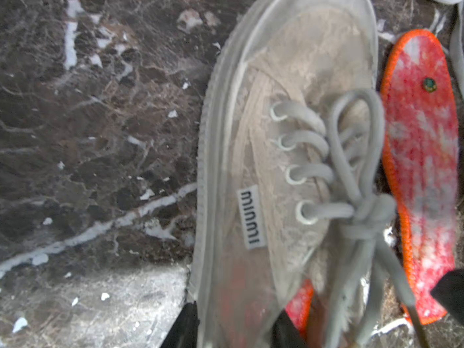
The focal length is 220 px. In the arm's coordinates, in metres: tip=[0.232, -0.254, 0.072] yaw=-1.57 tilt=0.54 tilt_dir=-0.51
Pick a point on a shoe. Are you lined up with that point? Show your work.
Shoe: at (296, 67)
Spot straight below the gripper: (228, 311)
Gap right in the image: about 0.039 m
Gap up in the image: about 0.106 m
Image right, in the arm's axes = (cos(yaw), sin(yaw)) = (cos(-1.57), sin(-1.57)) = (0.001, -1.000)
Image up, in the arm's axes = (-sin(yaw), cos(yaw)) = (1.000, 0.001)
Move = gap right * image right + gap up * image up = 0.039 * (0.001, -1.000) + 0.106 * (1.000, 0.001) = (0.106, -0.039) m
Target = tip + move = (0.232, -0.254) + (0.106, -0.039) = (0.338, -0.293) m
Length of the move = sqrt(0.106^2 + (-0.039)^2) = 0.113 m
Lined up (within 0.02 m)? 0.113 >= 0.02, so no
